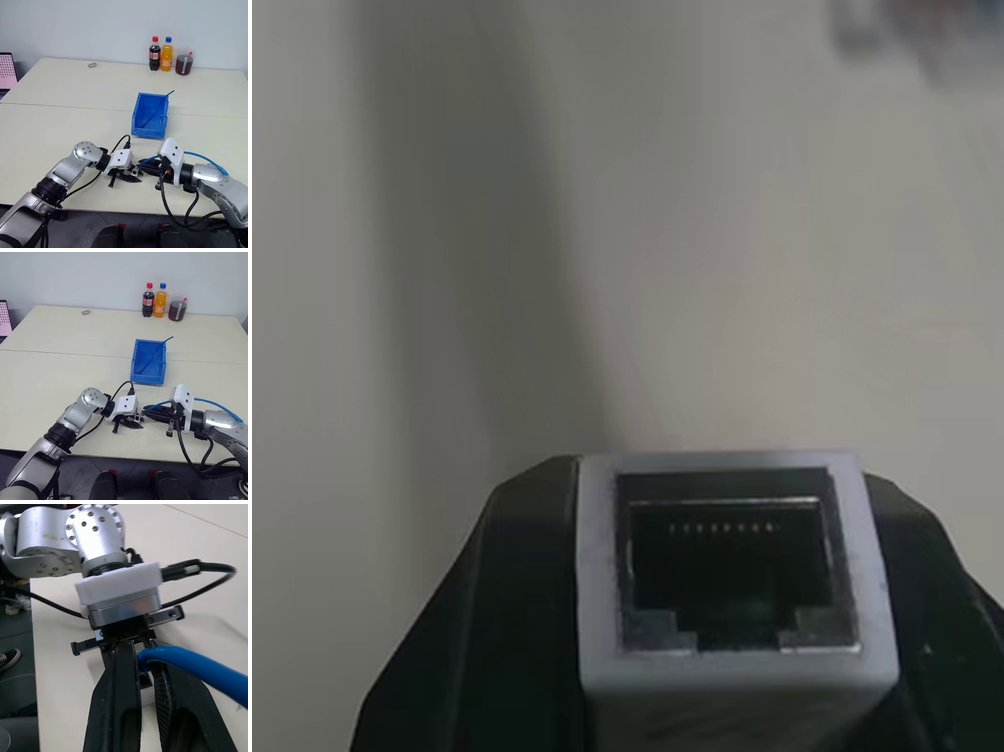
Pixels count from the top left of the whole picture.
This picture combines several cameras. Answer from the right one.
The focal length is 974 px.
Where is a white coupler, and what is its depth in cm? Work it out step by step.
Location: (737, 593)
Edge pixels: (580, 634), (892, 627)
Span in the image = sqrt((892 - 580)^2 + (634 - 627)^2) = 312 px
Real span ≈ 2.1 cm
Depth = focal length * real span / span in the image = 974 * 2.1 / 312 = 6.6 cm
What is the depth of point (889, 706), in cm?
6.5
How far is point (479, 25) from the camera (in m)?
0.14
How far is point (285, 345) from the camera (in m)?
0.12
